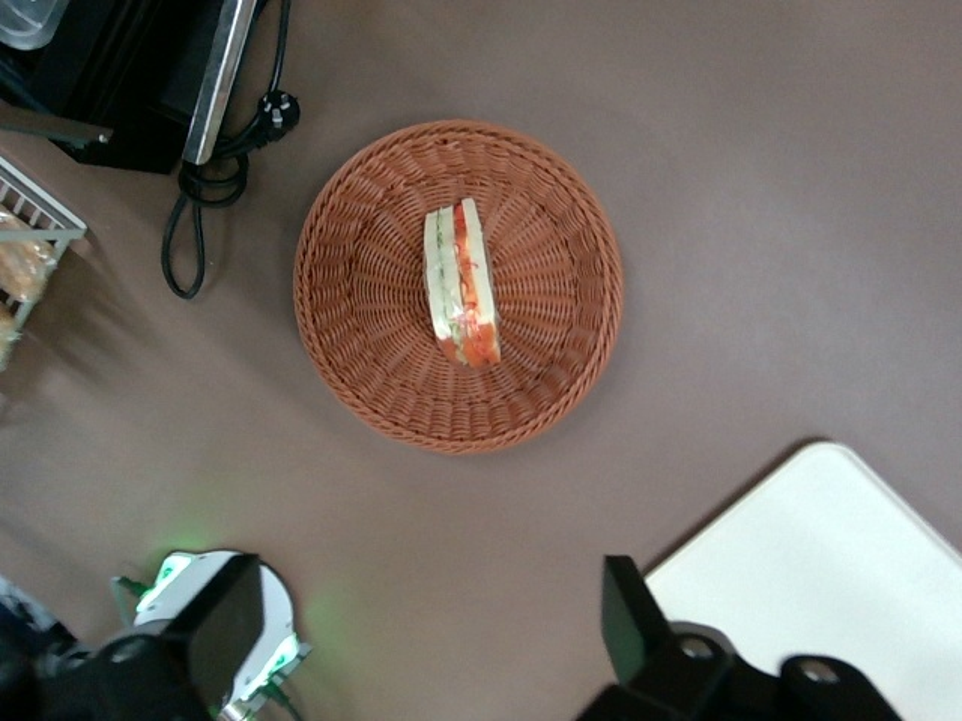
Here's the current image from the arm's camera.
The tray at (840, 558) stays put; if you carried the sandwich at (463, 283) there, would you move it right or left across the image?
[A] left
[B] right

[B] right

Looking at the frame, which way is the tray at (840, 558) from the sandwich at (463, 283), up or down?
[A] up
[B] down

[B] down

In the image, is the basket at (350, 355) up or down from the tray at (840, 558)?
[A] down
[B] up

[B] up

Which direction, right or left, would a robot push the tray at (840, 558) to get it to the basket at (350, 355)?
[A] left
[B] right

[A] left

